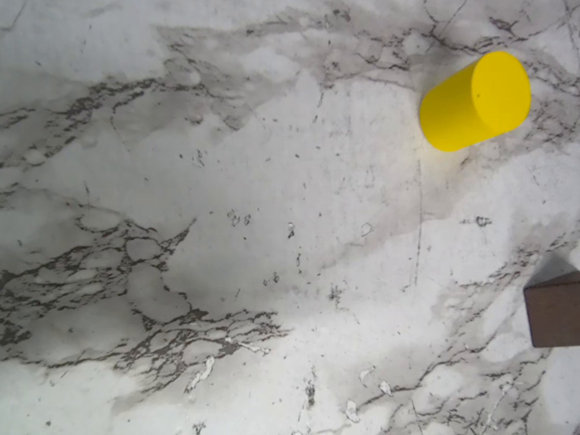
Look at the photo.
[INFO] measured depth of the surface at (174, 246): 14 centimeters
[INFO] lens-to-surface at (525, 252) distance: 21 centimeters
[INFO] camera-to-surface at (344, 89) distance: 18 centimeters
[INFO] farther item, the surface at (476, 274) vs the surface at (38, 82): The surface at (476, 274)
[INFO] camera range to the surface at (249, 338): 15 centimeters
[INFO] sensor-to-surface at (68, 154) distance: 13 centimeters
